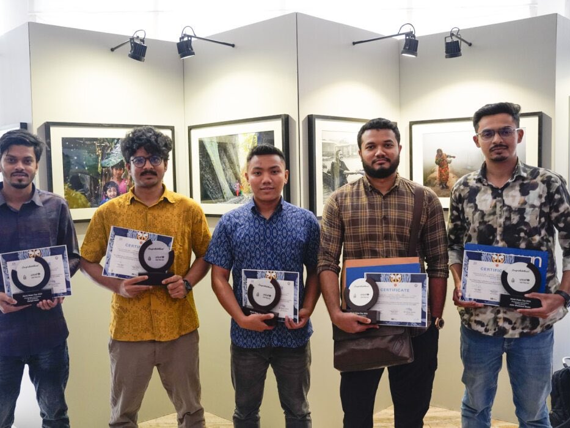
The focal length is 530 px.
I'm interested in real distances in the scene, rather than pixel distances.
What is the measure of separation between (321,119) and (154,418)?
8.56 ft

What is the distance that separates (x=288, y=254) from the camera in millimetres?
2579

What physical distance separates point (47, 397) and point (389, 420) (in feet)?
8.29

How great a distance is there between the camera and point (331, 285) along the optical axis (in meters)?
2.52

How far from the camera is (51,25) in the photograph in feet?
11.4

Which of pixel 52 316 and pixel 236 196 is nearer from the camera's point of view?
pixel 52 316

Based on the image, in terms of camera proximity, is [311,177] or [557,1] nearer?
[311,177]

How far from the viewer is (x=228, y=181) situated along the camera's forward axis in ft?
12.7

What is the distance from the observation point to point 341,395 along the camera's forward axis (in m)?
2.63

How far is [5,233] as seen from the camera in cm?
264

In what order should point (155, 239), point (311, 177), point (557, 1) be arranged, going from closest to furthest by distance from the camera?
point (155, 239)
point (311, 177)
point (557, 1)

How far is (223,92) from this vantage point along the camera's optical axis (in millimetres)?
3869

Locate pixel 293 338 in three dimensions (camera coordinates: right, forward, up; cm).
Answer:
(4, 259, -61)

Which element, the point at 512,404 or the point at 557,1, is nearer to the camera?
the point at 512,404

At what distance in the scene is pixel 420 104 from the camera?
13.9 feet

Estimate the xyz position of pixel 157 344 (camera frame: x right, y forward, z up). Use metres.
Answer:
(-0.66, 2.71, -0.67)

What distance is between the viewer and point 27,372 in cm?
357

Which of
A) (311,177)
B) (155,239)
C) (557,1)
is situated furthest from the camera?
(557,1)

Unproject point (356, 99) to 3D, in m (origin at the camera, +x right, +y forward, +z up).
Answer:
(0.53, 3.92, 0.85)

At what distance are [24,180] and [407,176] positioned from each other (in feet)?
9.37

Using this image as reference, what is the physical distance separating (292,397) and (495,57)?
281cm

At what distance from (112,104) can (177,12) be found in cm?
160

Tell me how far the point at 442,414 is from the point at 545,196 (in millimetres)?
2353
